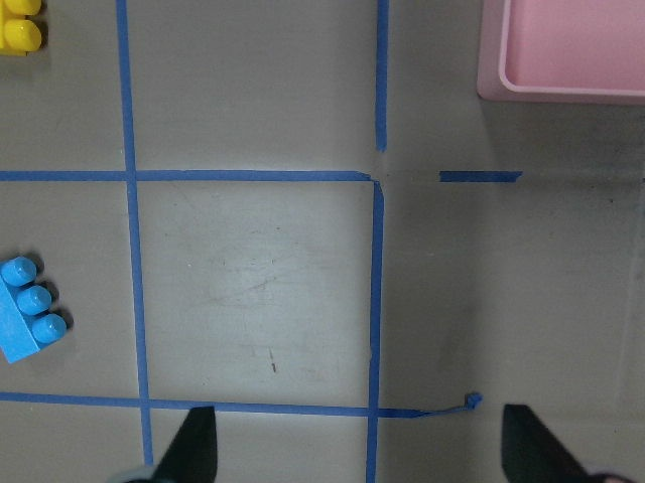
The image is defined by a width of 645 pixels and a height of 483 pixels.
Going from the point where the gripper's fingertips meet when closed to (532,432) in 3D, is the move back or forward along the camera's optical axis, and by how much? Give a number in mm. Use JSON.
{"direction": "back", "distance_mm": 35}

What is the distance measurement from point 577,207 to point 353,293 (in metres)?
0.223

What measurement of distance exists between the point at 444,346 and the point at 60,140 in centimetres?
42.6

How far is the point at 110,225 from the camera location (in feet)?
1.524

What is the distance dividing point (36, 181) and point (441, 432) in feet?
1.568

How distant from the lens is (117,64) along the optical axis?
438 mm

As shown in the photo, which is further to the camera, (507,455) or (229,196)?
(229,196)

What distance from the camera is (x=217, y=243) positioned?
1.508 feet

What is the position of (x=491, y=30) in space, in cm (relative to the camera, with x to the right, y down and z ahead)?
(13.4, -17.2, 37.6)

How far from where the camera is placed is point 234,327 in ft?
1.552

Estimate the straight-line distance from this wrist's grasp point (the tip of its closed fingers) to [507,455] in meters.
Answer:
0.047

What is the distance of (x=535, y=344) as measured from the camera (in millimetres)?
454

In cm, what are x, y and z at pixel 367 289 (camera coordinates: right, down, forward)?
(4.1, 4.5, 45.7)

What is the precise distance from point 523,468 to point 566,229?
35.6cm

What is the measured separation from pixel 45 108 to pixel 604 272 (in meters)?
0.554

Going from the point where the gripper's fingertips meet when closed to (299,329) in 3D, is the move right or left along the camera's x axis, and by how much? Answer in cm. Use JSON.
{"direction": "left", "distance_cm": 3.8}

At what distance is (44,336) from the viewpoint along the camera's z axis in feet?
1.503

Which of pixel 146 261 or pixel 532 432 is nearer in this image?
pixel 532 432

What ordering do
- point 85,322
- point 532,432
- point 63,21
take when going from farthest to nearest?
point 85,322 > point 63,21 > point 532,432

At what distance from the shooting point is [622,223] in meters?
0.429

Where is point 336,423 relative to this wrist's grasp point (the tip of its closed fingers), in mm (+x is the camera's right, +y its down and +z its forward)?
(-1, 128, 322)

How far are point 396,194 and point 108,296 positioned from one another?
1.009 ft

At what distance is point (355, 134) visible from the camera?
1.420 ft

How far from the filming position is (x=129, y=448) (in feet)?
1.654

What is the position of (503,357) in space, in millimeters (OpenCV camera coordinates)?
(175, 112, 459)

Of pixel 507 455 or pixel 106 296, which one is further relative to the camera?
pixel 106 296

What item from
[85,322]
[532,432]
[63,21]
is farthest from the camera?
[85,322]
